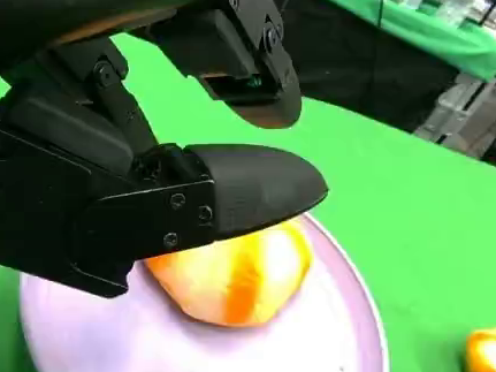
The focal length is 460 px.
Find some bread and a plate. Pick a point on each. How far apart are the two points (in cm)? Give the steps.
Bread: at (231, 275), depth ≈ 22.7 cm
Plate: at (335, 350), depth ≈ 25.2 cm
Difference across the image ≈ 7.8 cm
Depth difference = 25.2 − 22.7 = 2.5 cm
Distance = √(difference across the image² + depth difference²) = √(7.8² + 2.5²) = 8.2 cm
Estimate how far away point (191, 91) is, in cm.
46.8
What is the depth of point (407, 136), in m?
0.567
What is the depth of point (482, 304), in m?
0.344
